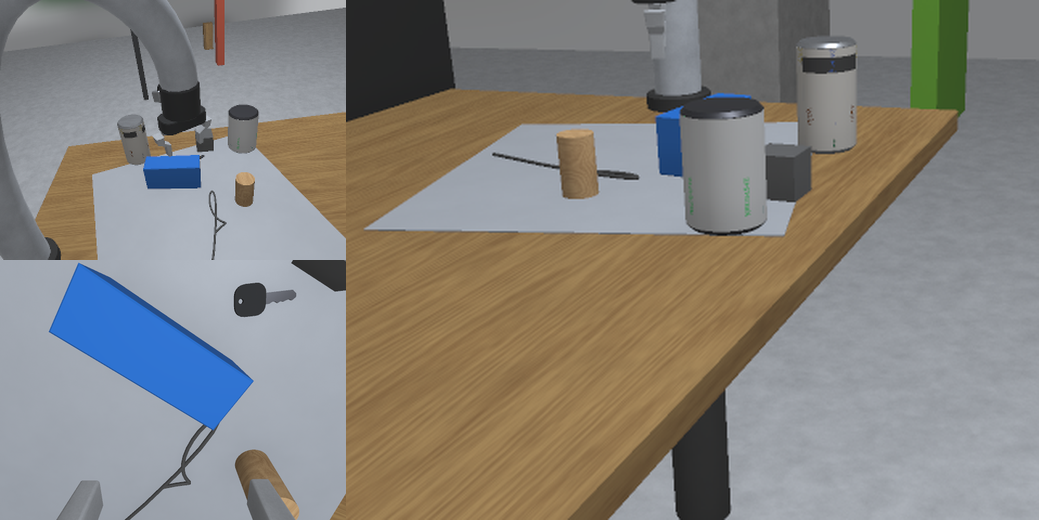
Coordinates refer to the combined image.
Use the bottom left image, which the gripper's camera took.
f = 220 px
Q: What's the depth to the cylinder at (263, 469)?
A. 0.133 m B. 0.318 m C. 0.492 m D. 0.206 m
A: D. 0.206 m
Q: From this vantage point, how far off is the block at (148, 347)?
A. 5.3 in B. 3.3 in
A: A. 5.3 in
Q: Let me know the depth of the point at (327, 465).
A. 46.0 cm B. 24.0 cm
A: B. 24.0 cm
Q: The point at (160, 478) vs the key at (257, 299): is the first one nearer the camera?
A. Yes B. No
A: B. No
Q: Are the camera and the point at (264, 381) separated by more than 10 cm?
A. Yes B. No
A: A. Yes
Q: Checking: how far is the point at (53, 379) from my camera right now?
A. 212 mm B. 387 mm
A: A. 212 mm
